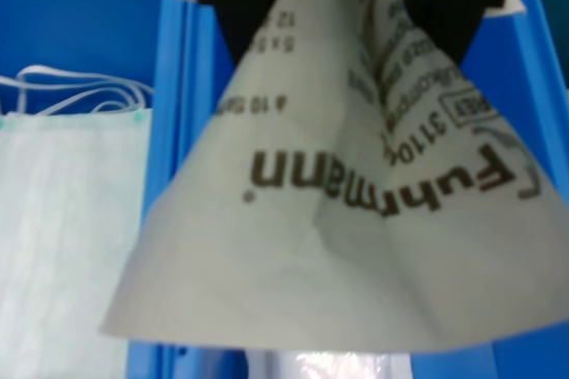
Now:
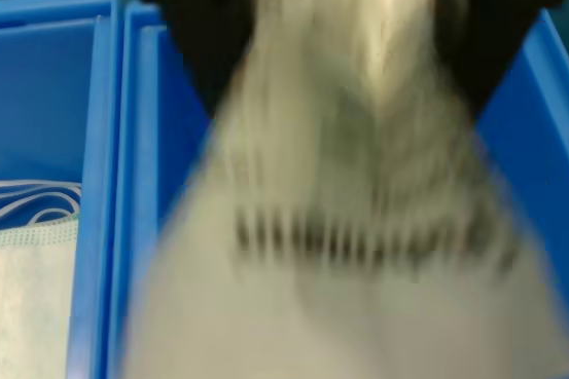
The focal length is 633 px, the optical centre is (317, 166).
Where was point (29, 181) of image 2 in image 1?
[98, 75]
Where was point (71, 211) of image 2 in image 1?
[127, 104]
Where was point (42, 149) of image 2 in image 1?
[111, 50]
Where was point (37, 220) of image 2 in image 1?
[99, 109]
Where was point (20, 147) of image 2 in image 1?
[93, 46]
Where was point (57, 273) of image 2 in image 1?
[115, 153]
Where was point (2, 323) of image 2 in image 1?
[70, 186]
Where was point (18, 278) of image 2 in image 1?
[83, 153]
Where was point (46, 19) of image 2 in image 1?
out of view
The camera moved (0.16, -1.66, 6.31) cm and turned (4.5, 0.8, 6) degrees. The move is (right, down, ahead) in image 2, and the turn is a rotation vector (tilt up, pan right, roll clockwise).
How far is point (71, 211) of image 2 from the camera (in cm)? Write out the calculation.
Same point in image 1: (127, 104)
Lens distortion: small
With the camera's turn undone = (127, 104) rotated by (-4.5, -0.8, -6) degrees = (115, 174)
Shift in x = 115 - 71 = 44 px
Pixels from centre = 115 - 317 = -202 px
Depth = (focal length * move right - pixels from centre * move ahead) / shift = (633 * 0.16 - (-202) * 6.31) / 44 = (101.28 - (-1274.62)) / 44 = 1375.9 / 44 = 31.3 cm
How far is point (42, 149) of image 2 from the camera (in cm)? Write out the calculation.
Same point in image 1: (111, 50)
Lens distortion: small
With the camera's turn undone = (111, 50) rotated by (-4.5, -0.8, -6) degrees = (95, 123)
Shift in x = 95 - 42 = 53 px
Pixels from centre = 95 - 317 = -222 px
Depth = (focal length * move right - pixels from centre * move ahead) / shift = (633 * 0.16 - (-222) * 6.31) / 53 = (101.28 - (-1400.82)) / 53 = 1502.1 / 53 = 28.3 cm
